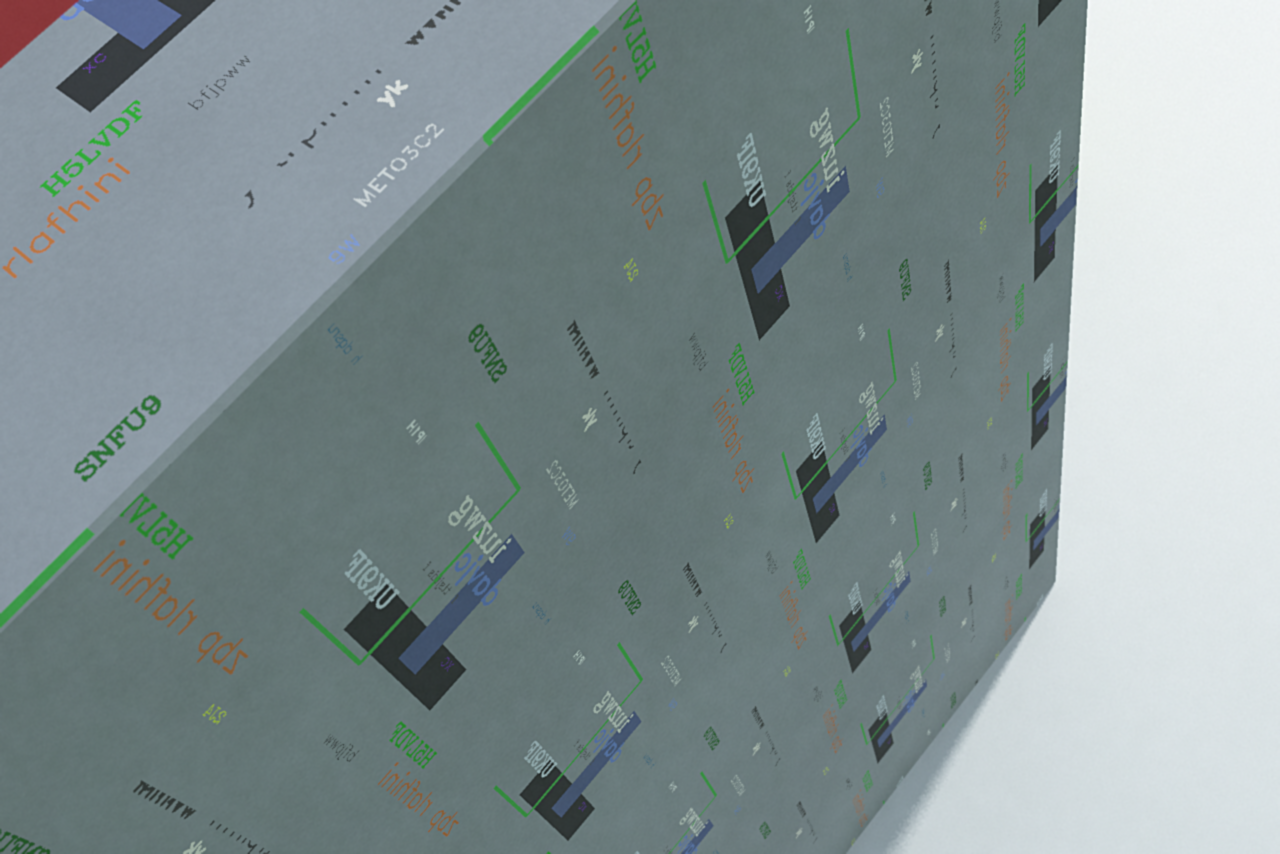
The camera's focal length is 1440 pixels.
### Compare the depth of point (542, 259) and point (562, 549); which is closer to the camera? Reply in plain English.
It looks like point (542, 259) is nearer.

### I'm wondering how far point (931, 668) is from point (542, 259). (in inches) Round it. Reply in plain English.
Roughly 9 inches.

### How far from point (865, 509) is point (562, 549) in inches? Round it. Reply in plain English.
approx 4 inches

